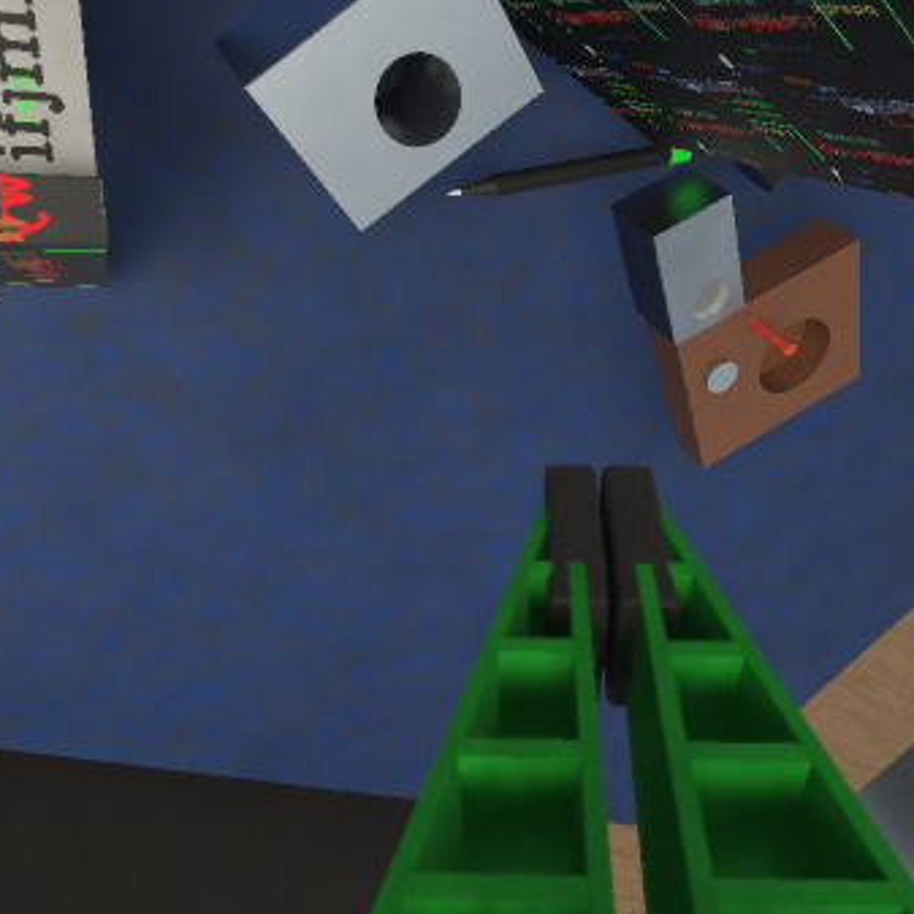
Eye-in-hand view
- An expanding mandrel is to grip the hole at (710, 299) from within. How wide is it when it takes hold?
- approximately 2.1 cm
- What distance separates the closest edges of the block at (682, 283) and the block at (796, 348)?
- approximately 0.6 cm
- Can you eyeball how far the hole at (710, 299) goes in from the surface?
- approximately 0.7 cm
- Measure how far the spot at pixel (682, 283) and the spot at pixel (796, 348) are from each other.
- approximately 14.3 cm
